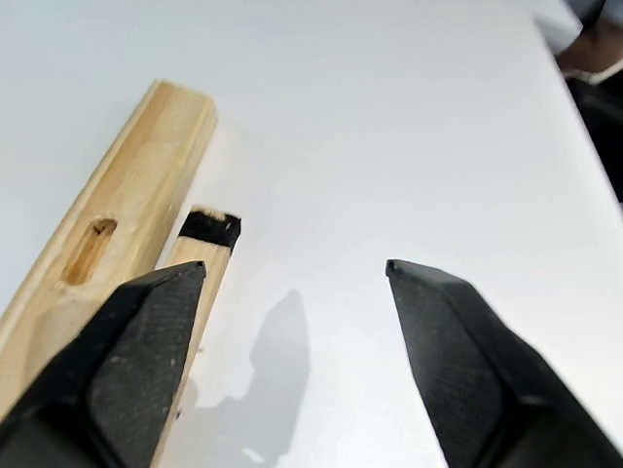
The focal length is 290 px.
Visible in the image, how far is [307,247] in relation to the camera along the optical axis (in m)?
0.165

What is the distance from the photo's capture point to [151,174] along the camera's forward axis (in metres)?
0.152

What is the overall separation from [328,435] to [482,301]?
100 millimetres

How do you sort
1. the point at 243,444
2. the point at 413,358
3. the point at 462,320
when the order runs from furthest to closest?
the point at 243,444 → the point at 413,358 → the point at 462,320

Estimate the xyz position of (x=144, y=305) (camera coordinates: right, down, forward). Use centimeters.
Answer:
(-3.6, 1.2, 6.6)

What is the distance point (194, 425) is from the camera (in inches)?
4.89

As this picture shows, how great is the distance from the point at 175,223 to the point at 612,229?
312 mm

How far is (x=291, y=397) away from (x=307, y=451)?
0.022 meters

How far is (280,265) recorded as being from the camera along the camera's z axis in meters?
0.159

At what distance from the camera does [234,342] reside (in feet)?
0.460

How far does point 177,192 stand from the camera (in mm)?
159

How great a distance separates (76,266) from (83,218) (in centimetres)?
2.4

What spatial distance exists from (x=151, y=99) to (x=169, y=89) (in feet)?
0.045

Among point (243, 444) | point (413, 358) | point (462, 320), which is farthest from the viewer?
point (243, 444)

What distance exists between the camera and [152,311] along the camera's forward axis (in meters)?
0.069

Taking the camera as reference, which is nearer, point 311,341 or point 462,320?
point 462,320

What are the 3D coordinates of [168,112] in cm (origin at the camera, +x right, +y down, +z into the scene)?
(-8.1, -8.0, 17.2)

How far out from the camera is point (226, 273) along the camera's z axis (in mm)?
153

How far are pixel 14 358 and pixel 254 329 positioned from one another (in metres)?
0.091

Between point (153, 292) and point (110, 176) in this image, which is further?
point (110, 176)

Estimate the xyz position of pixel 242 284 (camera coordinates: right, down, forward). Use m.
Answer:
(-0.033, 0.017, 0.152)

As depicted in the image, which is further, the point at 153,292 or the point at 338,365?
the point at 338,365

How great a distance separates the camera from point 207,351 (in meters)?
0.137
